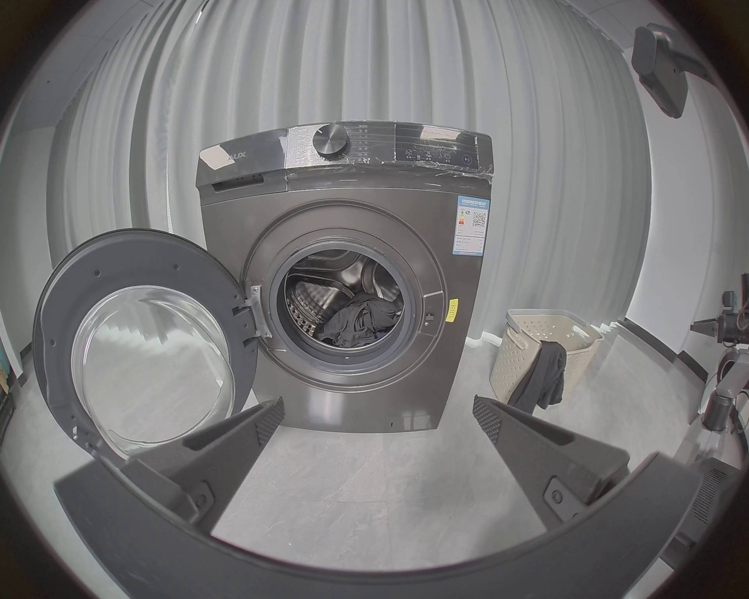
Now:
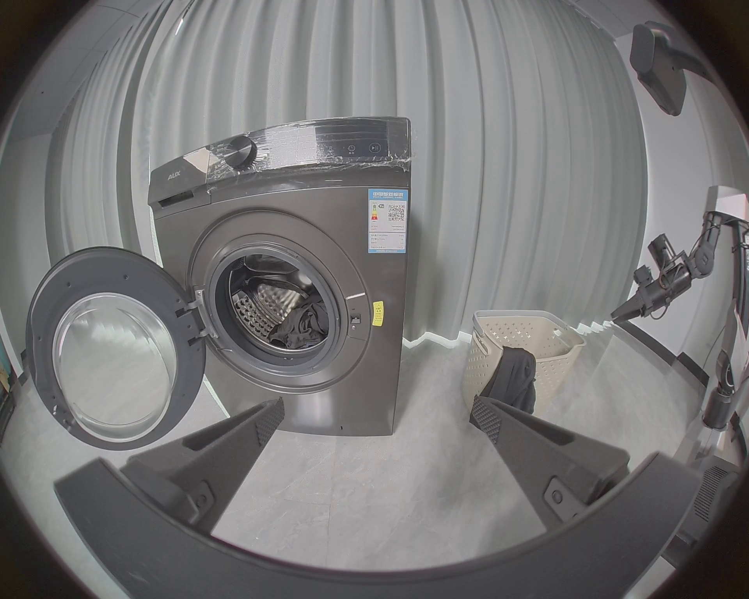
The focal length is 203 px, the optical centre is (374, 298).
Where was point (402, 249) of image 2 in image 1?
[480, 252]
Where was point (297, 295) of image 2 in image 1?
[336, 293]
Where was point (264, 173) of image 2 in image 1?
[358, 166]
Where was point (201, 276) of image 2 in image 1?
[261, 270]
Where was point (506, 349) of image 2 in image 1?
[543, 342]
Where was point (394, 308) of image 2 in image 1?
[465, 306]
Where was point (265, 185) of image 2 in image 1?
[355, 178]
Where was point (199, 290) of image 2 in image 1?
[256, 286]
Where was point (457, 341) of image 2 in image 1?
[480, 340]
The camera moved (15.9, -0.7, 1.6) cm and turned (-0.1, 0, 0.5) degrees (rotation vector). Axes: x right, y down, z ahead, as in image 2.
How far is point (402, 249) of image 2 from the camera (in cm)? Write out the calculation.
In image 1: (480, 252)
Lens distortion: too large to triangulate
Depth by eye ~ 35.2 cm
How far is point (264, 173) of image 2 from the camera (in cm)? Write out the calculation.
In image 1: (358, 166)
Lens distortion: too large to triangulate
Depth by eye ~ 28.8 cm
